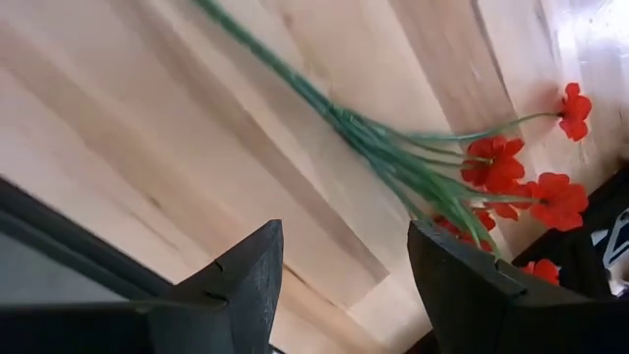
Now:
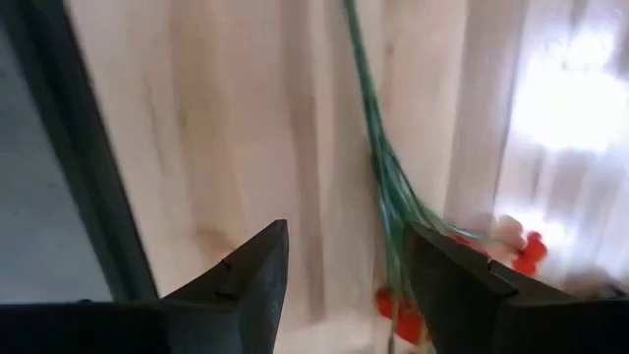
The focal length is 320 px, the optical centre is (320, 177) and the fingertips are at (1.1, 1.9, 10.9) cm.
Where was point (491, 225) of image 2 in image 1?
[514, 107]
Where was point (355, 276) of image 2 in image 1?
[390, 225]
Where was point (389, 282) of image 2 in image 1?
[437, 212]
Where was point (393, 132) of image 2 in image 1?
[342, 90]
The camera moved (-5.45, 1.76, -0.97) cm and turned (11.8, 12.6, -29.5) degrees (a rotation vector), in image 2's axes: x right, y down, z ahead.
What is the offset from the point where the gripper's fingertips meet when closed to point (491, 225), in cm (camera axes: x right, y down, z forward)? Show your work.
Same point in image 1: (514, 107)
Lens distortion: small
Corrected for the turn = (514, 107) rotated by (-11.8, -12.6, 29.5) degrees = (423, 252)
Shift in x = 423 - 491 = -68 px
Pixels from centre = 423 - 320 = 103 px
Depth = (focal length * move right - pixels from centre * move ahead) / shift = (320 * (-5.45) - 103 * (-0.97)) / (-68) = (-1744 - (-99.91)) / (-68) = -1644.09 / (-68) = 24.2 cm
Right of the camera = (x - centre x) * depth / focal length = (491 - 320) * 24.2 / 320 = 12.9 cm
Down from the camera = (y - centre y) * depth / focal length = (225 - 177) * 24.2 / 320 = 3.6 cm
Offset = (right, down, depth) - fingertips = (12.9, 3.6, 24.2) - (1.1, 1.9, 10.9) = (11.8, 1.7, 13.3) cm
If I closed now, would that point be between the fingertips? no
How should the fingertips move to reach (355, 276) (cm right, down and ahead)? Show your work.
Same point in image 1: (390, 225)
Lens distortion: small
Corrected for the turn = (390, 225) rotated by (-11.8, -12.6, 29.5) degrees = (272, 304)
Shift in x = 272 - 355 = -83 px
Pixels from centre = 272 - 320 = -48 px
Depth = (focal length * move right - pixels from centre * move ahead) / shift = (320 * (-5.45) - (-48) * (-0.97)) / (-83) = (-1744 - 46.56) / (-83) = -1790.56 / (-83) = 21.6 cm
Right of the camera = (x - centre x) * depth / focal length = (355 - 320) * 21.6 / 320 = 2.4 cm
Down from the camera = (y - centre y) * depth / focal length = (276 - 177) * 21.6 / 320 = 6.7 cm
Offset = (right, down, depth) - fingertips = (2.4, 6.7, 21.6) - (1.1, 1.9, 10.9) = (1.3, 4.8, 10.7) cm
If I closed now, would that point be between the fingertips? no
